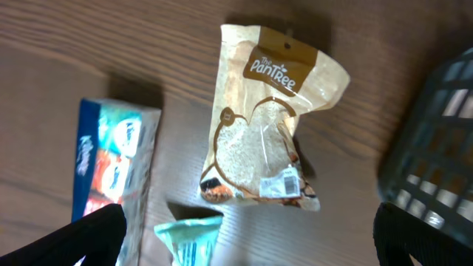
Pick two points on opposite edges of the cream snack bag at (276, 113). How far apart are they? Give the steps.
Physical span ≈ 19.3 cm
Endpoints: (265, 202), (287, 36)
Apparent span = √((287 − 265)² + (202 − 36)²) = 167 px
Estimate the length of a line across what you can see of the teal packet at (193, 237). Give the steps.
Physical span ≈ 8.4 cm
Endpoints: (153, 228), (216, 243)
Apparent span = √((216 − 153)² + (243 − 228)²) = 65 px
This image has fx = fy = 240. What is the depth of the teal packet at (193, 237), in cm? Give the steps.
Depth = focal length × physical span / apparent span = 240 × 8.4 / 65 = 31.0 cm
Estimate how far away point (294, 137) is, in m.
0.308
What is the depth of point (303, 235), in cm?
33.5
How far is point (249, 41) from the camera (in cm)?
26.7
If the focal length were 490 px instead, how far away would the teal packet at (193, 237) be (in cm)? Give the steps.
Depth = focal length × physical span / apparent span = 490 × 8.4 / 65 = 63.3 cm
